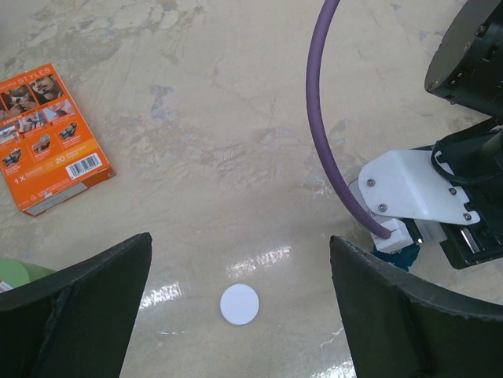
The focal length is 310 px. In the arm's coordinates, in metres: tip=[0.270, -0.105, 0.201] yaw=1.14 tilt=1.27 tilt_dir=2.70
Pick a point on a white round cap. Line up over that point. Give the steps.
White round cap: at (240, 305)
Going straight down, the gripper lands at: (239, 289)
Gap right in the picture ≈ 0.001 m
Gap up in the picture ≈ -0.015 m
Picture right, in the arm's axes = (cos(yaw), sin(yaw)) = (cos(1.14), sin(1.14)) = (0.418, 0.909)
Picture up, in the arm's axes = (-sin(yaw), cos(yaw)) = (-0.909, 0.418)
Move = gap right × picture right + gap up × picture up = 0.001 × (0.418, 0.909) + (-0.015) × (-0.909, 0.418) = (0.014, -0.005) m
New position = tip + move = (0.270, -0.105) + (0.014, -0.005) = (0.284, -0.110) m
Length of the move = √(0.014² + (-0.005)²) = 0.015 m
Lined up before moving (within 0.02 m)? 0.015 < 0.02, so yes
